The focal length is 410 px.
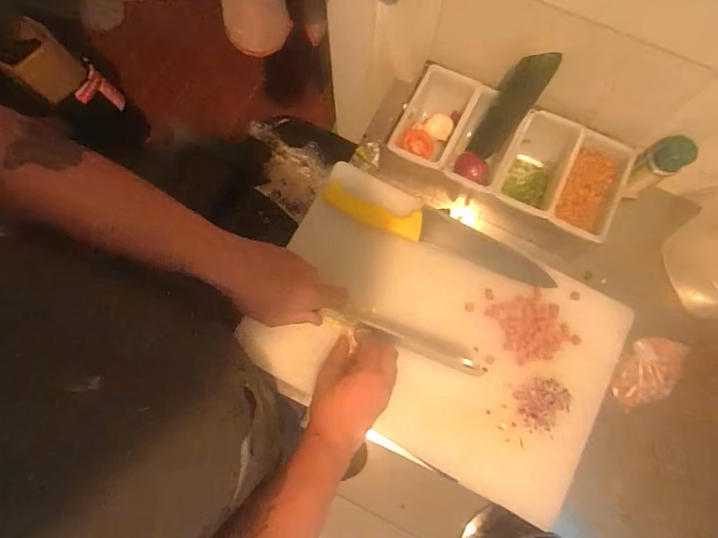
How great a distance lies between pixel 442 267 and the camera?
54.6 centimetres

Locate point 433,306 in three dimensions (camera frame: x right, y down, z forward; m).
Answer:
(0.097, 0.048, 0.538)

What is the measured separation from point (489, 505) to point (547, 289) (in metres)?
0.86

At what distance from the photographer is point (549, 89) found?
20.56 inches

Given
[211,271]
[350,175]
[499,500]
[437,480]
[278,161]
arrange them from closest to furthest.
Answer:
[211,271] → [499,500] → [350,175] → [278,161] → [437,480]

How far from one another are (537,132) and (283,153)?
0.56 meters

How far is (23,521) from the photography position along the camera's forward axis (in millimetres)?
175

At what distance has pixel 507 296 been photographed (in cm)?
53.5

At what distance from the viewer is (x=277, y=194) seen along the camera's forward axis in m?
0.88

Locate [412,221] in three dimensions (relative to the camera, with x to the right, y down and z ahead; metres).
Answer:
(0.071, -0.063, 0.549)

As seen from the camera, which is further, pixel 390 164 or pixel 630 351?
pixel 390 164

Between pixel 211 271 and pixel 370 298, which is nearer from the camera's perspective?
pixel 211 271

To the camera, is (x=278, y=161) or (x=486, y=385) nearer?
(x=486, y=385)

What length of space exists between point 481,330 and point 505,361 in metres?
0.05

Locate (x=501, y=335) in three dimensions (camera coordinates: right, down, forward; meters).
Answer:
(0.182, 0.085, 0.527)

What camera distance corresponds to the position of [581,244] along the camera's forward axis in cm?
56.3

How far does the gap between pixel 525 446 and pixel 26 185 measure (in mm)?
553

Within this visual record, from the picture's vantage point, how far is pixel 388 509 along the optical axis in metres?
1.18

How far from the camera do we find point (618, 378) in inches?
19.98

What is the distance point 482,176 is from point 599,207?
0.514 feet

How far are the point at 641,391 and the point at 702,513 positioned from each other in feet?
0.54

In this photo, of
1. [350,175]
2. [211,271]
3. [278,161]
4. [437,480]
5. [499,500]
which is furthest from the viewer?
[437,480]

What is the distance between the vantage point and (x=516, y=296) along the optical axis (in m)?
0.53
